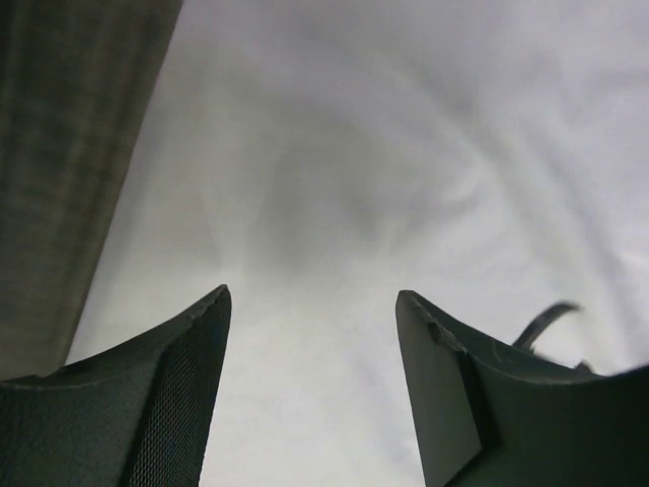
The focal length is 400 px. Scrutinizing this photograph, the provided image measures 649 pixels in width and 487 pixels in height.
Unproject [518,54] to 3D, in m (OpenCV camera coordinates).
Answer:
(0.069, -0.068, 0.140)

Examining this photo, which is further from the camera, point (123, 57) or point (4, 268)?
point (4, 268)

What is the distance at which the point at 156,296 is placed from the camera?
17.1 cm

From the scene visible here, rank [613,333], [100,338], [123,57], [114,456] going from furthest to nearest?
[613,333], [100,338], [123,57], [114,456]

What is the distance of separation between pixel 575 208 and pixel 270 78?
0.142 m

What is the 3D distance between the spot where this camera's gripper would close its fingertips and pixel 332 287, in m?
0.032

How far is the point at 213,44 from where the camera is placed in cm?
12.7

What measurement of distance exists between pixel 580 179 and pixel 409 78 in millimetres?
90

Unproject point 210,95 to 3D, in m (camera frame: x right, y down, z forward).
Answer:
(-0.039, -0.051, 0.135)

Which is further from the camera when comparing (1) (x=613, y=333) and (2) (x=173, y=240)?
(1) (x=613, y=333)

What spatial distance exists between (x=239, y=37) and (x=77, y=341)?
0.148 meters

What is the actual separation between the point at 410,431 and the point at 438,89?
19.6cm

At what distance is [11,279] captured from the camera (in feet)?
0.522

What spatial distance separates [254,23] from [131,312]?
0.418ft

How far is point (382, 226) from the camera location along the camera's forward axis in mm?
168

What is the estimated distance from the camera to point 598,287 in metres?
0.201

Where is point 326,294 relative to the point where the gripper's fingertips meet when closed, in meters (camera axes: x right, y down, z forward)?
(0.004, 0.004, 0.032)

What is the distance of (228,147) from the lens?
144 mm

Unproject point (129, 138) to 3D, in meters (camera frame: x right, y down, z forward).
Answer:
(-0.069, -0.037, 0.138)

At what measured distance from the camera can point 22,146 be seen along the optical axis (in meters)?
0.135

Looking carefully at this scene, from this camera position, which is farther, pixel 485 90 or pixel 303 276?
pixel 303 276

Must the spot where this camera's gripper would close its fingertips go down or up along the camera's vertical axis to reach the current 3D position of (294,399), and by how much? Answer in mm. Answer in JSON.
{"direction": "down", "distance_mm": 64}

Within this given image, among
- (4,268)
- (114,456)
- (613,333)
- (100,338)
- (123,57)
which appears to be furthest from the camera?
(613,333)

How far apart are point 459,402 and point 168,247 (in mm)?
123

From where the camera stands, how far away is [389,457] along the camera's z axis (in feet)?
0.827

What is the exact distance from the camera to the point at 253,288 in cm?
17.5

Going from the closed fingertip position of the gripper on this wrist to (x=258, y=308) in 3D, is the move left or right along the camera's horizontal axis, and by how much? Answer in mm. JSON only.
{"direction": "left", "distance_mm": 27}
